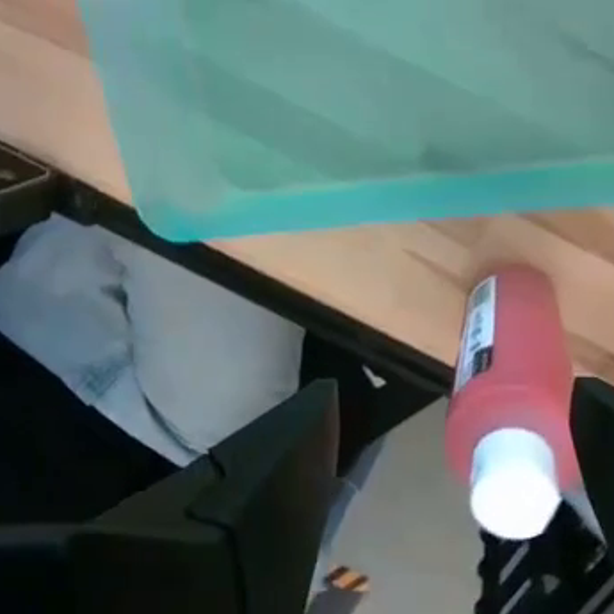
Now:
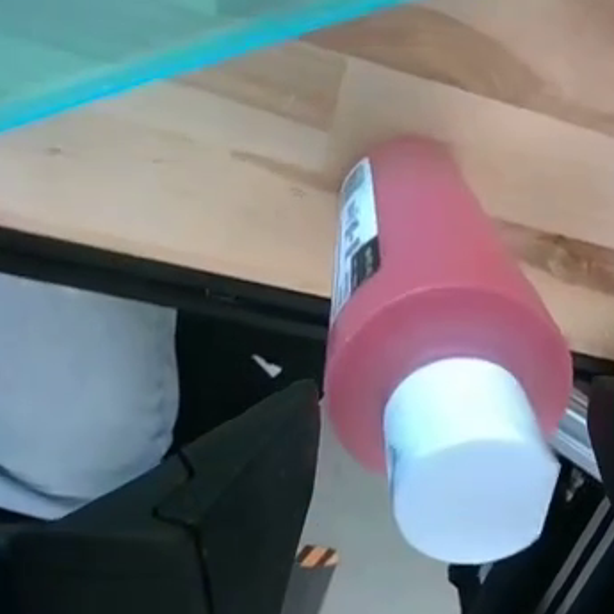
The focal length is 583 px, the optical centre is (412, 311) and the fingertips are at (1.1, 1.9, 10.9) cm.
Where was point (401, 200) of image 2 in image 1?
[512, 317]
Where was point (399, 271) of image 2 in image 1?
[502, 372]
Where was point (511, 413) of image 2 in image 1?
[545, 467]
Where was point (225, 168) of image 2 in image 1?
[397, 259]
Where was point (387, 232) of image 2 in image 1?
[499, 342]
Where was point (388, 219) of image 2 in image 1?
[501, 332]
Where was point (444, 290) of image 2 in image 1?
[526, 392]
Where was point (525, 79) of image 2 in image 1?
out of view
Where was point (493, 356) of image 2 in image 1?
[546, 435]
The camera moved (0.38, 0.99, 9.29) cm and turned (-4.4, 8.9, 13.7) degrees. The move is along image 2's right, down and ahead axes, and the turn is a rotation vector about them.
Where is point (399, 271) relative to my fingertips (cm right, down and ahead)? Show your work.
Same point in image 1: (502, 372)
Lens distortion: small
Corrected for the turn = (502, 372) rotated by (4.4, -8.9, -13.7) degrees = (418, 315)
Shift in y = 315 - 271 = 44 px
Pixels from centre = 315 - 311 = 4 px
Depth = (focal length · move down - pixels from centre · move ahead) / shift = (583 · 0.99 - 4 · 9.29) / 44 = (577.17 - 37.16) / 44 = 540.01 / 44 = 12.3 cm
Right of the camera = (x - centre x) · depth / focal length = (399 - 412) · 12.3 / 583 = -0.3 cm
Down from the camera = (y - centre y) · depth / focal length = (271 - 311) · 12.3 / 583 = -0.8 cm
From the fingertips = (right, down, depth) - fingertips = (-0.3, -0.8, 12.3) - (1.1, 1.9, 10.9) = (-1.4, -2.7, 1.4) cm
Between the fingers? no
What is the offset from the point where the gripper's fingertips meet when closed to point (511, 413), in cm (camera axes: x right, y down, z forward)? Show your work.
Same point in image 1: (545, 467)
Lens distortion: small, but the parallax is too slight for a reliable depth
Depth by eye ≈ 9.3 cm
Right of the camera = (x - centre x) · depth / focal length = (511 - 412) · 9.3 / 583 = 1.6 cm
Down from the camera = (y - centre y) · depth / focal length = (413 - 311) · 9.3 / 583 = 1.6 cm
From the fingertips = (right, down, depth) - fingertips = (1.6, 1.6, 9.3) - (1.1, 1.9, 10.9) = (0.5, -0.3, -1.6) cm
Between the fingers? yes
